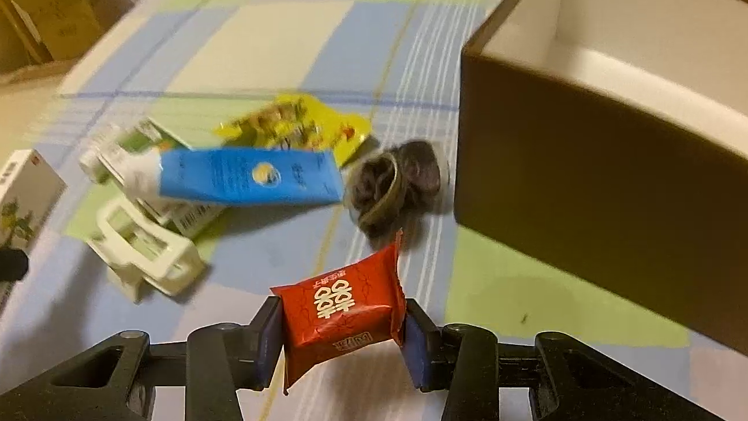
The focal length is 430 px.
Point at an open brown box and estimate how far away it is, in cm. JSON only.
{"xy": [625, 175], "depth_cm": 15.1}
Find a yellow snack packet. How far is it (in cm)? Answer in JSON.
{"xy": [296, 126], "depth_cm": 31.0}
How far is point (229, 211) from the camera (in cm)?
28.6
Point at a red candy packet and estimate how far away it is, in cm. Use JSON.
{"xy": [340, 317], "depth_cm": 12.6}
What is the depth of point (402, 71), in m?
0.355
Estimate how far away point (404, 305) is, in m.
0.123
